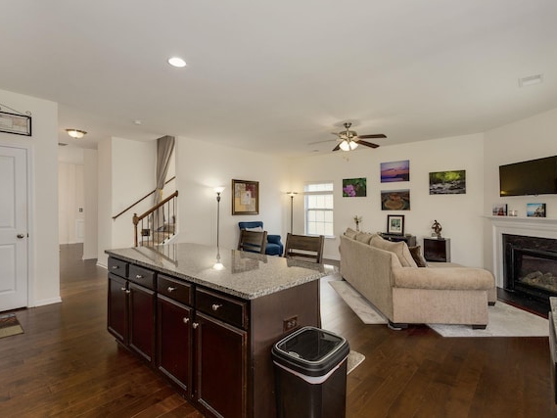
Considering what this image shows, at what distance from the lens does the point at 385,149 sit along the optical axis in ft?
21.6

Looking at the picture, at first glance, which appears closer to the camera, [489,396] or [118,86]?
[489,396]

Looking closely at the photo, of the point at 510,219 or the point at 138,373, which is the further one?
the point at 510,219

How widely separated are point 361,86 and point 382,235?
3.76 meters

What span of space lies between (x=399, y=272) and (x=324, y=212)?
4607 millimetres

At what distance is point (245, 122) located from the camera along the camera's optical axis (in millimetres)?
4754

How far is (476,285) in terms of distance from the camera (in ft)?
10.1

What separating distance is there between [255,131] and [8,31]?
3.49m

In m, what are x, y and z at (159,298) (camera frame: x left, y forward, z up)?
(0.87, 2.12, -0.65)

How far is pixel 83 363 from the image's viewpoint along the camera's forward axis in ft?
7.95

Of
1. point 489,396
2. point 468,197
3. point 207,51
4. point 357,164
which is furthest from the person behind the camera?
point 357,164

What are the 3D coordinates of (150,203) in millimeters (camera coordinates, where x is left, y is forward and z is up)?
(2893, 6526, 133)

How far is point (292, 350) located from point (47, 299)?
3886 mm

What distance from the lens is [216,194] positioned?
6264 millimetres

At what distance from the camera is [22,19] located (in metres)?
2.14

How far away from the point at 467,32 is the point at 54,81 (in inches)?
160

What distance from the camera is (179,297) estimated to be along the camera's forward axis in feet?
6.36

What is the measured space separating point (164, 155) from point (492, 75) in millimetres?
5520

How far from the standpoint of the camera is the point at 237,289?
61.6 inches

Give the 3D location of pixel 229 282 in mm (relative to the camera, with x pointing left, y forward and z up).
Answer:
(287, 1699, -427)

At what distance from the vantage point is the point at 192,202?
5.86 meters

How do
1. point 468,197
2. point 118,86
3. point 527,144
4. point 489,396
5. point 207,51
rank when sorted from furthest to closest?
point 468,197 → point 527,144 → point 118,86 → point 207,51 → point 489,396

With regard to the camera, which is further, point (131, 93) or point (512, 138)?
point (512, 138)
